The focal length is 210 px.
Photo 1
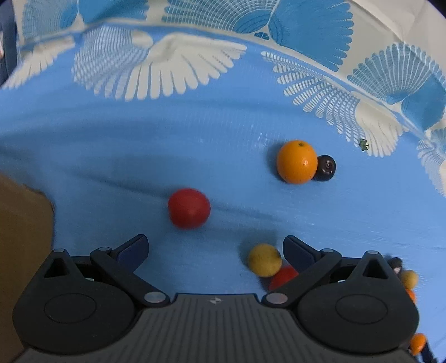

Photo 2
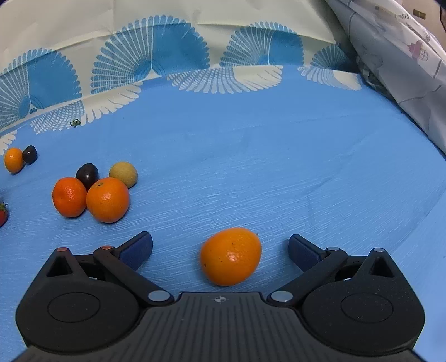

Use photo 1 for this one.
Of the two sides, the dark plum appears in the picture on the right.
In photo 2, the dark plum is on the left.
